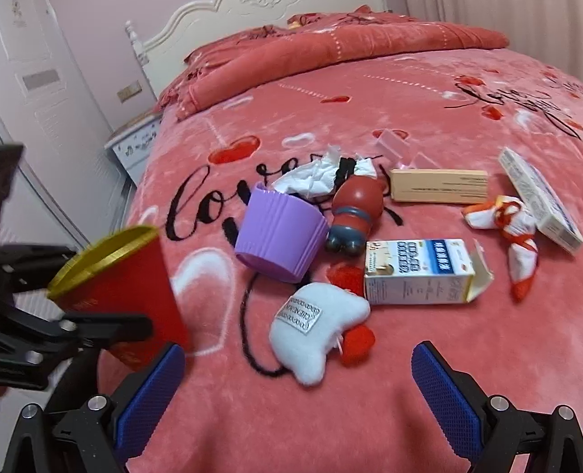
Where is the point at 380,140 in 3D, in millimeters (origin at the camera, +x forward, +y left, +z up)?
(257, -87, 98)

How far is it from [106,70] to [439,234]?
2.102 meters

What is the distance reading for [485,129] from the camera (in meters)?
0.309

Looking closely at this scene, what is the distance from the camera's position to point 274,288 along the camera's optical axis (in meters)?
0.205

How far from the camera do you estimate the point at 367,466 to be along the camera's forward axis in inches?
4.07

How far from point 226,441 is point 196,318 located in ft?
0.324

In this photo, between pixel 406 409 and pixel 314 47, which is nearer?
pixel 406 409

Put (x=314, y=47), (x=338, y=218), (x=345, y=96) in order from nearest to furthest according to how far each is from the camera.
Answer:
(x=338, y=218) → (x=345, y=96) → (x=314, y=47)

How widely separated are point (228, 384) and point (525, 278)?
210mm

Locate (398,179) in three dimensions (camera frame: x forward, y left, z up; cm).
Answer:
(23.3, -9.4, 5.2)

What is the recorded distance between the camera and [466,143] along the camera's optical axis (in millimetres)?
288

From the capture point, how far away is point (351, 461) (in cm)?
10.7

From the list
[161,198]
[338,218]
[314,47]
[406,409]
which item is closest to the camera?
[406,409]

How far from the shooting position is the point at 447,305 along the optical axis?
157mm

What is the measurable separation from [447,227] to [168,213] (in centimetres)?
31.3

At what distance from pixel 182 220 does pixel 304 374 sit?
239 mm

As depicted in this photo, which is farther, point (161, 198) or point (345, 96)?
point (345, 96)

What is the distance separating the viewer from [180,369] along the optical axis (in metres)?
0.101

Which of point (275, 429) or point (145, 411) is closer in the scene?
point (145, 411)

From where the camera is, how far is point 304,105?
0.505m

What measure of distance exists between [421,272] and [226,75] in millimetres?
801

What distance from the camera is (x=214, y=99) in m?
0.733

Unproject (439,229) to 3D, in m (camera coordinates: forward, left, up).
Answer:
(0.203, -0.119, 0.008)
